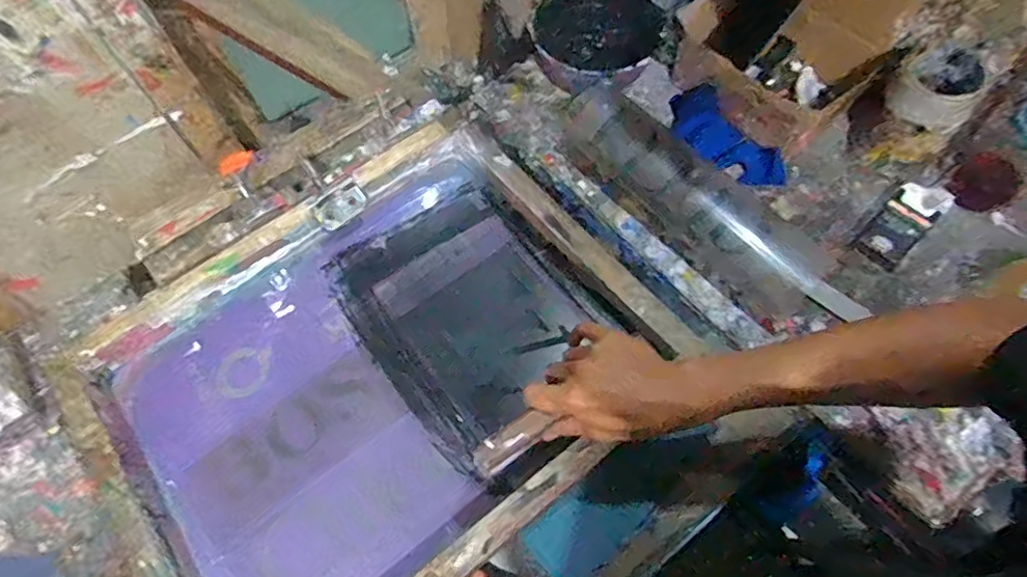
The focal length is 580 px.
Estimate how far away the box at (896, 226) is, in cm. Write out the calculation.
Edge pixels: (935, 187), (868, 259)
Real size ≈ 11.5 cm
Size in pixels = sqrt((935 - 868)^2 + (259 - 187)^2) = 98 px
Depth = focal length * real size / size in pixels = 580 * 11.5 / 98 = 68.1 cm
